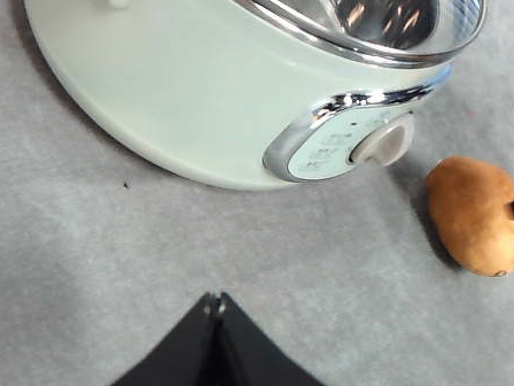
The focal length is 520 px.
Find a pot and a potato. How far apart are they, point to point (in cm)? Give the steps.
Pot: pixel (218, 90), depth ~ 23.3 cm
Potato: pixel (479, 215), depth ~ 37.2 cm
Gap in the image plane ~ 19.5 cm
Depth gap = 37.2 - 23.3 = 13.9 cm
Distance = sqrt(gap in the image plane**2 + depth gap**2) = sqrt(19.5**2 + 13.9**2) = 23.9 cm
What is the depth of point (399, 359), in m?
0.335
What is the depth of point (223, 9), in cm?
20.6
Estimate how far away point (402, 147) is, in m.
0.280
